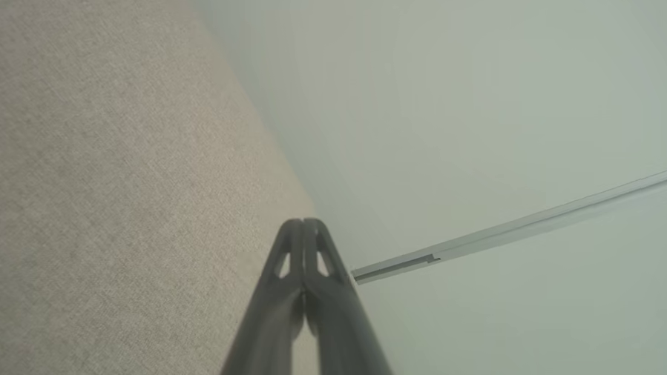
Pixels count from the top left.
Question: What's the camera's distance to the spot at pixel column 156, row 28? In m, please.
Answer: 0.305 meters

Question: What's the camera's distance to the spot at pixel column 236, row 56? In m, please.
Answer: 0.737 meters

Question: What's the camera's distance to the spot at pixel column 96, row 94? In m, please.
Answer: 0.209 meters

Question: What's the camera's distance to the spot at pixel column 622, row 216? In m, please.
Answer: 0.933 meters

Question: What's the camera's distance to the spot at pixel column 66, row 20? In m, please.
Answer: 0.209 meters

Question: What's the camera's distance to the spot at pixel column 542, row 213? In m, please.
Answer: 0.940 meters

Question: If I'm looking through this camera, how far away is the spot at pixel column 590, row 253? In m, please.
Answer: 0.994 meters

